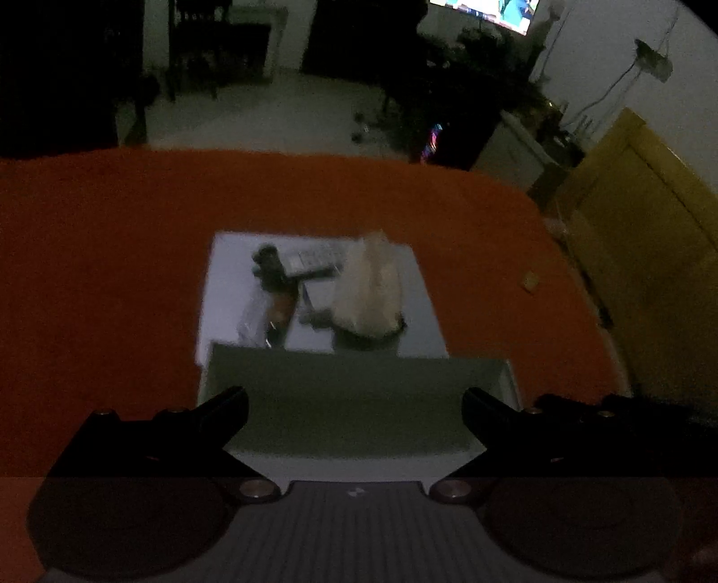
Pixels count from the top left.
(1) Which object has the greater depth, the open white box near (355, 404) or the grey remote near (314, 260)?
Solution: grey remote
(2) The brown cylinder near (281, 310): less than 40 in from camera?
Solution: yes
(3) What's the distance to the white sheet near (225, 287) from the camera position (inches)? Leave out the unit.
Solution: 20.1
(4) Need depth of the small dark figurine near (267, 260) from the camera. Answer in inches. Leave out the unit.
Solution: 20.4
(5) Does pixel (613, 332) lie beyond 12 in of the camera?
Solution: yes
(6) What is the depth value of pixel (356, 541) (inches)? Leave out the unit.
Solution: 1.9
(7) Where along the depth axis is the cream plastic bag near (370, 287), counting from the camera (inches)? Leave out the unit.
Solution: 18.5
